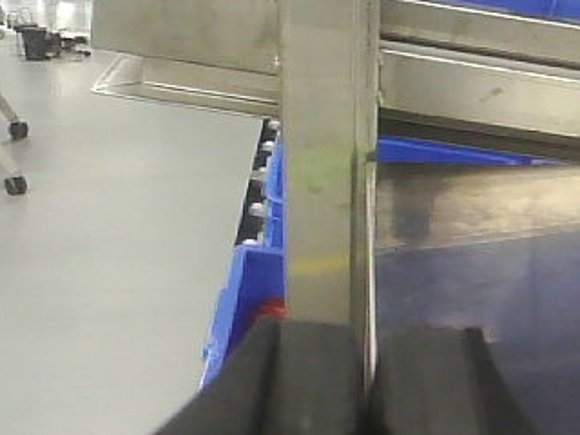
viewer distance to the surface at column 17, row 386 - 153 centimetres
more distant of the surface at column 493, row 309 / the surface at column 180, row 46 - The surface at column 180, row 46
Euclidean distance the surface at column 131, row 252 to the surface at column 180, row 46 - 141 centimetres
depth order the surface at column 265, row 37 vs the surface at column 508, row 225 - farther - The surface at column 265, row 37
